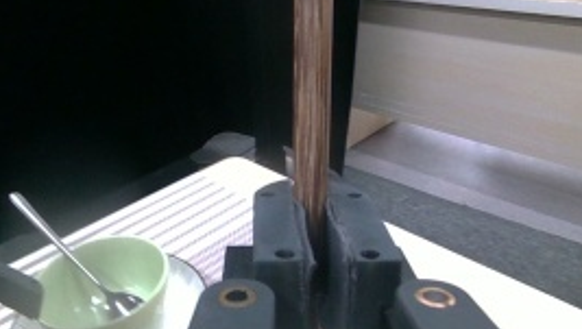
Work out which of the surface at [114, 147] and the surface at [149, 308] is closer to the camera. The surface at [149, 308]
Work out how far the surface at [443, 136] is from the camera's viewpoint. ~7.0 ft
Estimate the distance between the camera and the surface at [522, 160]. ~6.4 ft
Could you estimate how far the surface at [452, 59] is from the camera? ~5.2 ft
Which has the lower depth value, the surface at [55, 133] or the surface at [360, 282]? The surface at [360, 282]
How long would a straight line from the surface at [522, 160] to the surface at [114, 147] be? ~5.2 ft
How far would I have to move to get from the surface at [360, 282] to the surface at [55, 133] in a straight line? ~4.9 ft
